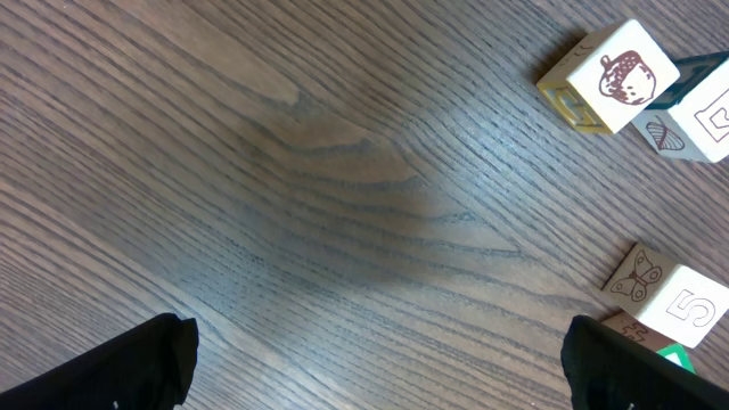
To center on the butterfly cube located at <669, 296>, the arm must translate right.
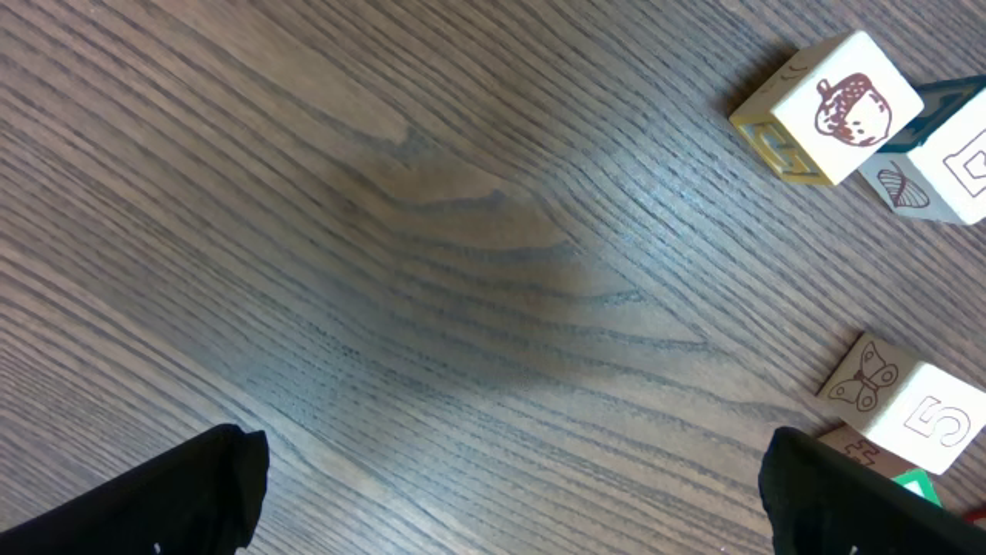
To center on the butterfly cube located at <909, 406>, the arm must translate right.
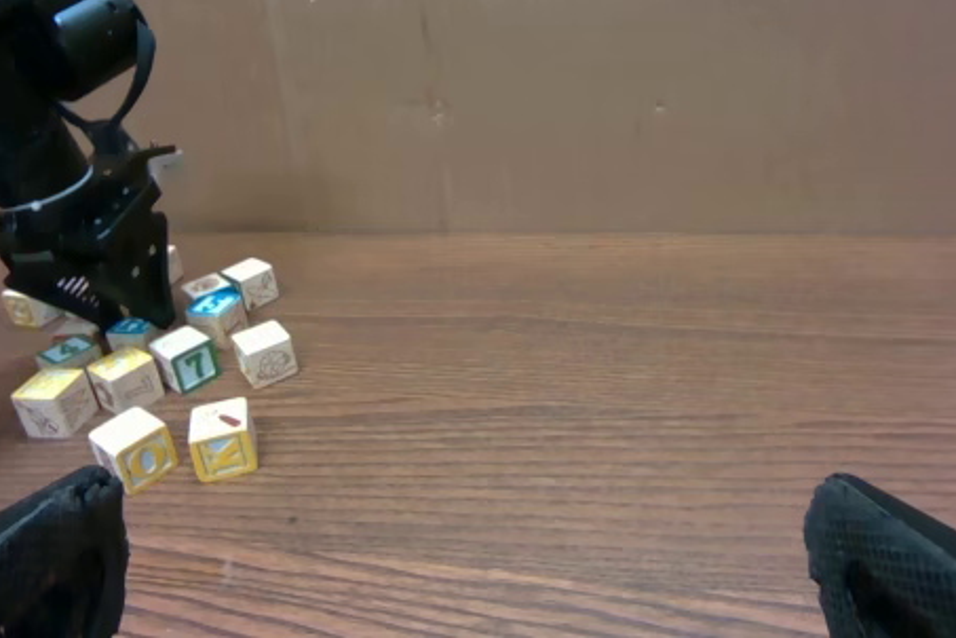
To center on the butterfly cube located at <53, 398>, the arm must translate left.
